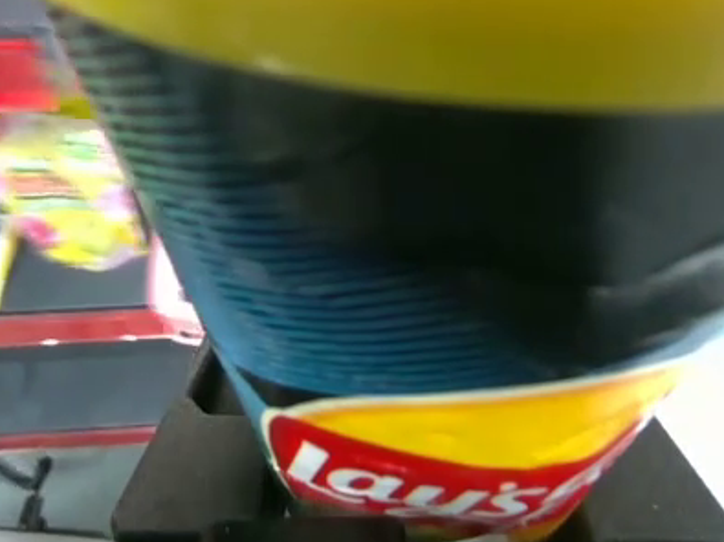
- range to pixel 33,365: 103.3 cm
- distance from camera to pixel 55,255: 67.9 cm
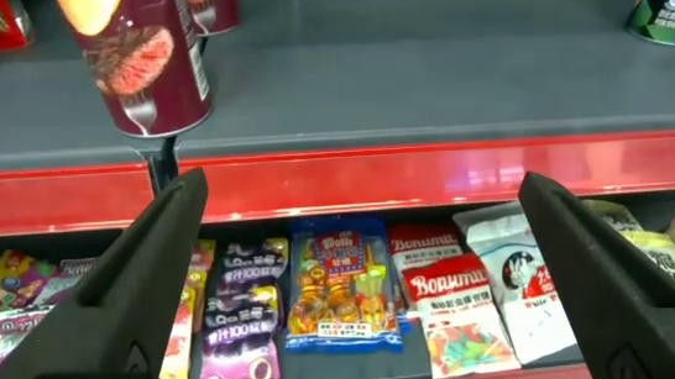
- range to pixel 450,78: 31.4 cm
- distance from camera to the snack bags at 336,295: 60.2 cm
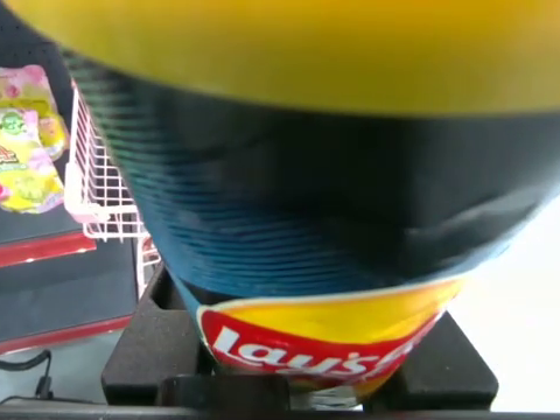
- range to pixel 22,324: 93.2 cm
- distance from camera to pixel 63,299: 97.1 cm
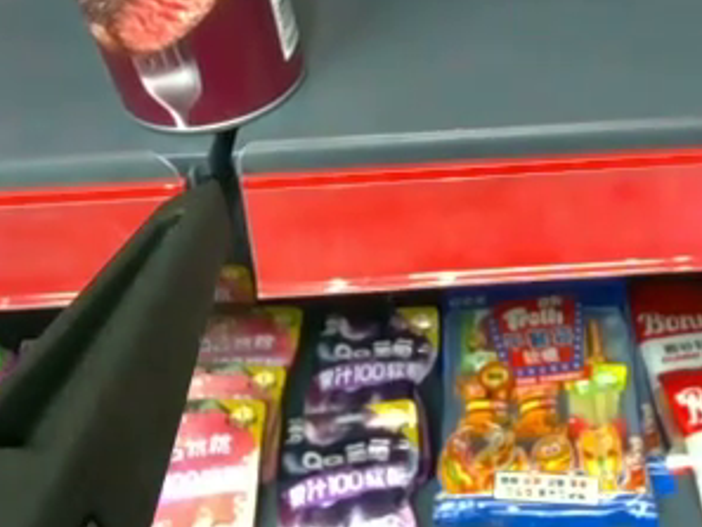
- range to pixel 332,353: 69.2 cm
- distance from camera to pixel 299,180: 25.1 cm
